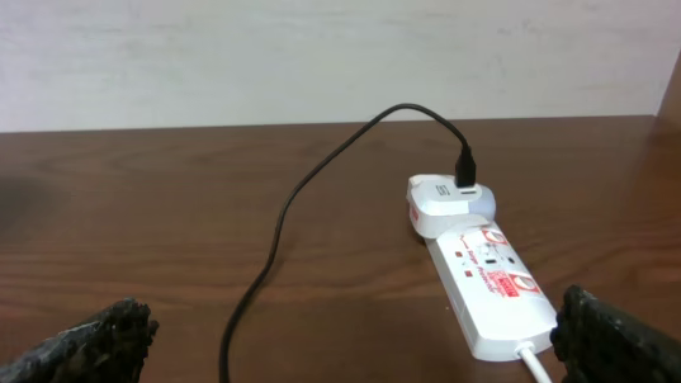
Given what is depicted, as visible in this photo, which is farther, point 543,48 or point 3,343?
point 543,48

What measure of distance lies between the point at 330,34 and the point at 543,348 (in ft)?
1.477

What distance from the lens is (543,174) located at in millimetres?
491

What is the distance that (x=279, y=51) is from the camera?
0.561 metres

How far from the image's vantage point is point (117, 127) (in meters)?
0.598

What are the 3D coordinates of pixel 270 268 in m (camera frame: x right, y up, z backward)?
(-0.060, -0.066, -0.354)

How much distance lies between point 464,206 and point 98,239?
335 mm

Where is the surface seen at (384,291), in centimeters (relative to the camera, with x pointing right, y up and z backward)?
(3.5, -7.9, -33.0)

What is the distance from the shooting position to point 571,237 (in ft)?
1.272

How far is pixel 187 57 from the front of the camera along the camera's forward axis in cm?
55.5

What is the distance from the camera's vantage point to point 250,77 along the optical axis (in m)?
0.577

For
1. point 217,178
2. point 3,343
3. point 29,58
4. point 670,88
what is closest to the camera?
point 3,343

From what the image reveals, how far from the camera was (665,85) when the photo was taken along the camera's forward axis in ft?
2.077

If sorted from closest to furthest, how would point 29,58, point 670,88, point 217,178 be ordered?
point 217,178, point 29,58, point 670,88

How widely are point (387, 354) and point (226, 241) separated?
0.184 metres

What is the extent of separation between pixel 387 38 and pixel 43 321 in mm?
493

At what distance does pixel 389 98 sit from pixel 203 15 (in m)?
0.279

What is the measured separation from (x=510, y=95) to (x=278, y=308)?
49.5 centimetres

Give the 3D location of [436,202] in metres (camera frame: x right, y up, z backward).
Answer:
(0.080, -0.009, -0.341)

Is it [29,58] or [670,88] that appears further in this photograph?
[670,88]

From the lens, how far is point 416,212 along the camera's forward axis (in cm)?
34.9

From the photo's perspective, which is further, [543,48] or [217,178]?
[543,48]

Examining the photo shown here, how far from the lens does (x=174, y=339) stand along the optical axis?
0.956ft
